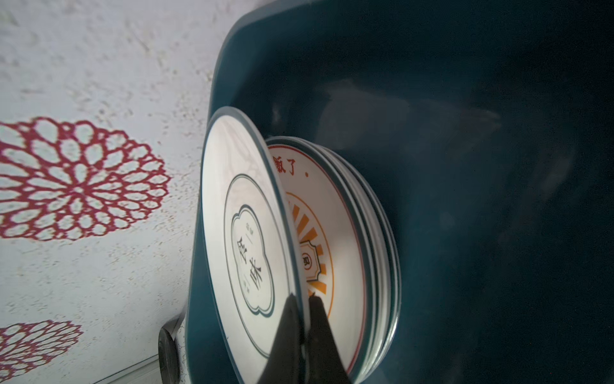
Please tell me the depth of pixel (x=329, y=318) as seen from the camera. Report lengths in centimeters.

Approximately 12.4 cm

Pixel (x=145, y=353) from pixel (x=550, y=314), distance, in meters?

Approximately 0.917 m

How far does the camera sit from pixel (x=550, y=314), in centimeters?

Approximately 9.9 cm

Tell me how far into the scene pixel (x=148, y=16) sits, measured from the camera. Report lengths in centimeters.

Approximately 17.2 cm

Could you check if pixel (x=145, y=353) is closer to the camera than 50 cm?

No

